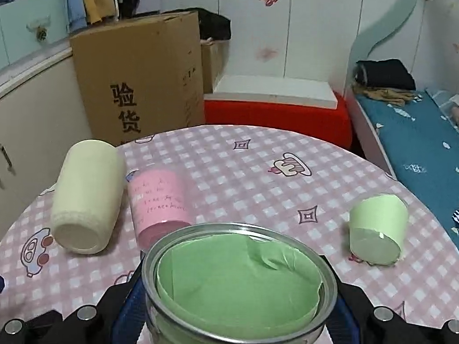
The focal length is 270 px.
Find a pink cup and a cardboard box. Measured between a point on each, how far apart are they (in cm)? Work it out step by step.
Pink cup: pixel (160, 200), depth ≈ 23.3 cm
Cardboard box: pixel (143, 80), depth ≈ 89.9 cm
Gap across the image ≈ 48.4 cm
Depth gap = 89.9 - 23.3 = 66.6 cm
Distance = sqrt(gap across the image^2 + depth gap^2) = sqrt(48.4^2 + 66.6^2) = 82.3 cm
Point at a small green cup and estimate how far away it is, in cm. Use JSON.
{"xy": [378, 228], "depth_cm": 21.0}
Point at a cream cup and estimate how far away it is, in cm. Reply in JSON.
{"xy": [86, 198], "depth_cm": 22.4}
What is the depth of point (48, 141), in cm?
84.1
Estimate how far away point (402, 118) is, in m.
1.07
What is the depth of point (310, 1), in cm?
117.0
